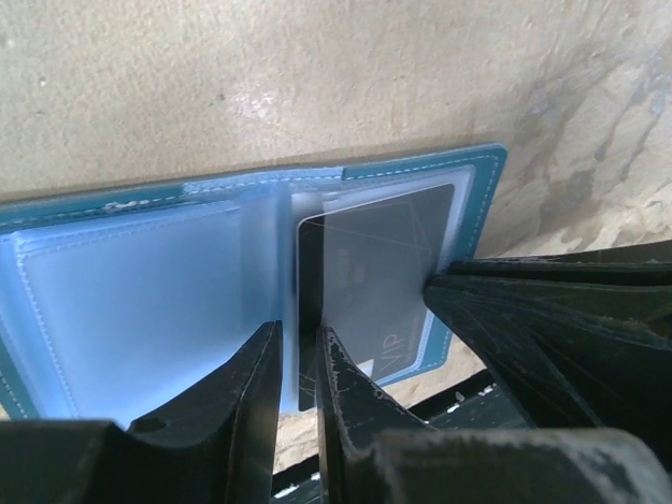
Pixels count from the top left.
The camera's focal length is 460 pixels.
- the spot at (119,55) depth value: 0.10 m.
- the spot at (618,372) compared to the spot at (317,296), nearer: The spot at (618,372).
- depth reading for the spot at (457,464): 0.03 m.
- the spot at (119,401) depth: 0.14 m.
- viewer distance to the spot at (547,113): 0.15 m.
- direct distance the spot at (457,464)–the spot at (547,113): 0.15 m.
